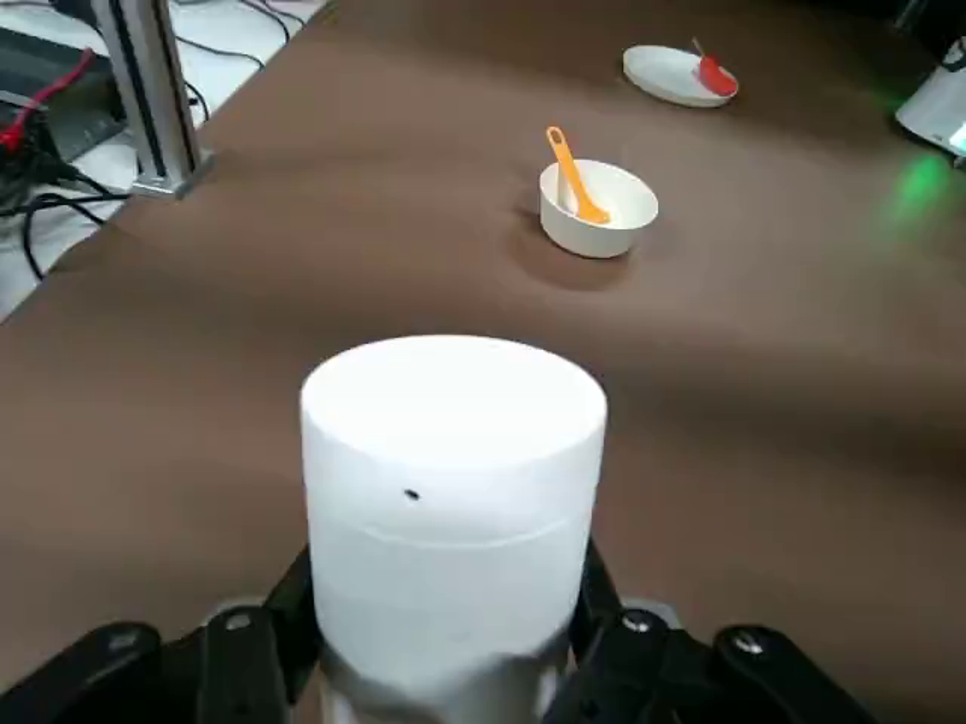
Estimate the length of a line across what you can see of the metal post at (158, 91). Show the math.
Real size ≈ 5.3 cm
Edge pixels: (121, 100), (186, 86)
Size in the image = √((186 − 121)² + (100 − 86)²) = 66 px
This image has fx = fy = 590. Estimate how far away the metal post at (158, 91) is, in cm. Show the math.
Depth = focal length × real size ÷ size in the image = 590 × 5.3 ÷ 66 = 47.4 cm
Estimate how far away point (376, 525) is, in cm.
8.7
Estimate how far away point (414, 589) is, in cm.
8.8
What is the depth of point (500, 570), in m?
0.089
